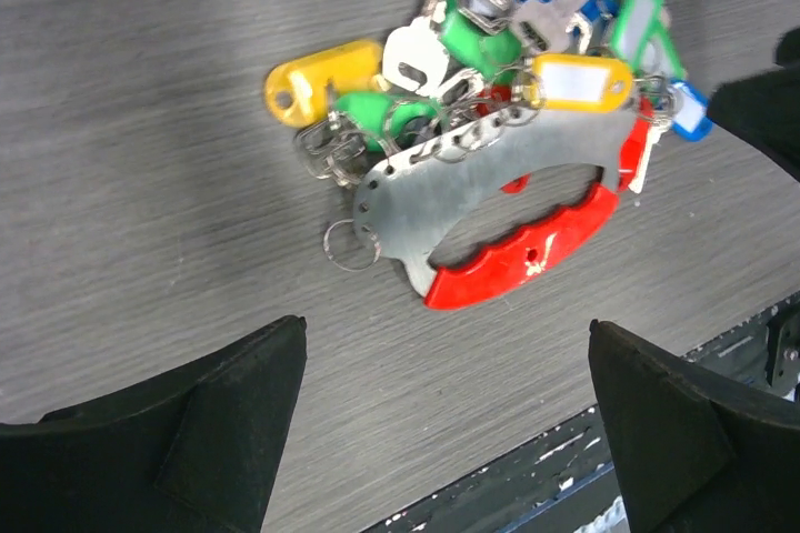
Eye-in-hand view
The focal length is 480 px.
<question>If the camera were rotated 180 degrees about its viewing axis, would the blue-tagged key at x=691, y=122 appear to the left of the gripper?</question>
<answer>yes</answer>
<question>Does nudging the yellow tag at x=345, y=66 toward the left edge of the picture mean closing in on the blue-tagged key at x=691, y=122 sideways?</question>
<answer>no</answer>
